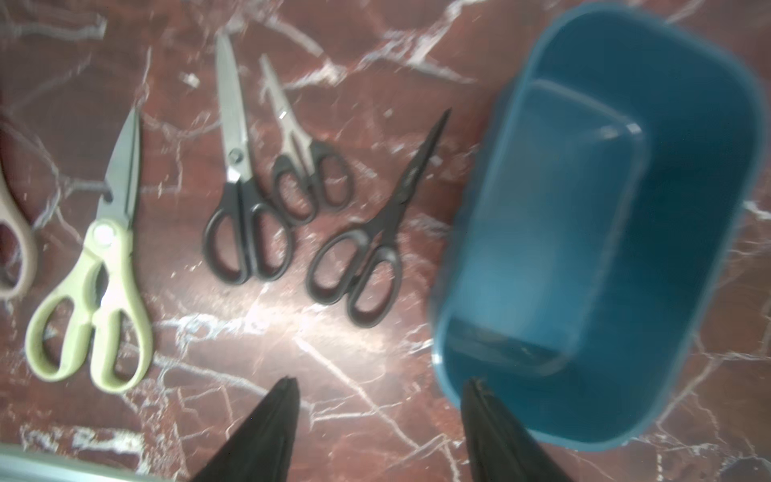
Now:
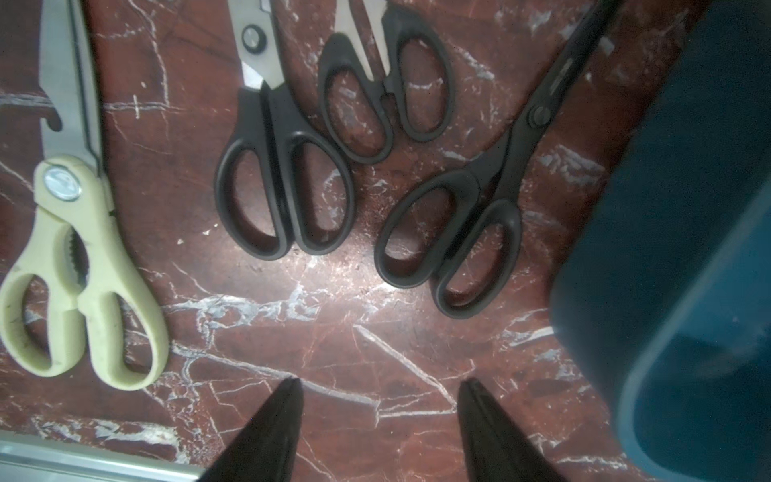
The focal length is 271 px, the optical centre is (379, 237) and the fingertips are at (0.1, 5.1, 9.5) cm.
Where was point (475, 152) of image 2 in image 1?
[368, 217]
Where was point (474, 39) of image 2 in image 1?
[362, 157]
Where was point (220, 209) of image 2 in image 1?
[204, 251]
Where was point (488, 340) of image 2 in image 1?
[392, 349]
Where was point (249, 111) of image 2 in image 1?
[229, 193]
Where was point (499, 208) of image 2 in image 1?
[383, 250]
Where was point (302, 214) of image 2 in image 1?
[258, 255]
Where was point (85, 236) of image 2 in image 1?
[111, 268]
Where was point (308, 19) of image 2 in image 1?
[268, 146]
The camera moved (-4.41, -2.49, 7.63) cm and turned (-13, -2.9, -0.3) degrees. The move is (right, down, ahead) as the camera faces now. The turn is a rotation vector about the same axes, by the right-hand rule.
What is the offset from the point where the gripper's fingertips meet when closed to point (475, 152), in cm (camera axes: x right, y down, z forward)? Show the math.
Match in image 1: (368, 217)
Lens distortion: small
Without the rotation = (368, 217) rotated by (13, 2.9, 0.3) degrees = (382, 153)
Disparity in x = 382 - 475 = -93 px
Pixels from centre = 382 - 379 = 3 px
Depth = (focal length * move right - pixels from centre * move ahead) / disparity = (271 * (-4.41) - 3 * 7.63) / (-93) = (-1195.11 - 22.89) / (-93) = -1218 / (-93) = 13.1 cm
Right of the camera ~ 4.6 cm
Down from the camera ~ -3.8 cm
Offset = (right, down, depth) - fingertips = (4.6, -3.8, 13.1) - (0.1, 5.1, 9.5) = (4.5, -8.9, 3.6) cm
Between the fingers? no
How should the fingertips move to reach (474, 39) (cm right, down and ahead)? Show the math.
Match in image 1: (362, 157)
Lens distortion: small
Without the rotation = (362, 157) rotated by (13, 2.9, 0.3) degrees = (375, 84)
Disparity in x = 375 - 474 = -99 px
Pixels from centre = 375 - 379 = -4 px
Depth = (focal length * move right - pixels from centre * move ahead) / disparity = (271 * (-4.41) - (-4) * 7.63) / (-99) = (-1195.11 - (-30.52)) / (-99) = -1164.59 / (-99) = 11.8 cm
Right of the camera ~ 4.2 cm
Down from the camera ~ -8.0 cm
Offset = (right, down, depth) - fingertips = (4.2, -8.0, 11.8) - (0.1, 5.1, 9.5) = (4.1, -13.1, 2.3) cm
Between the fingers? no
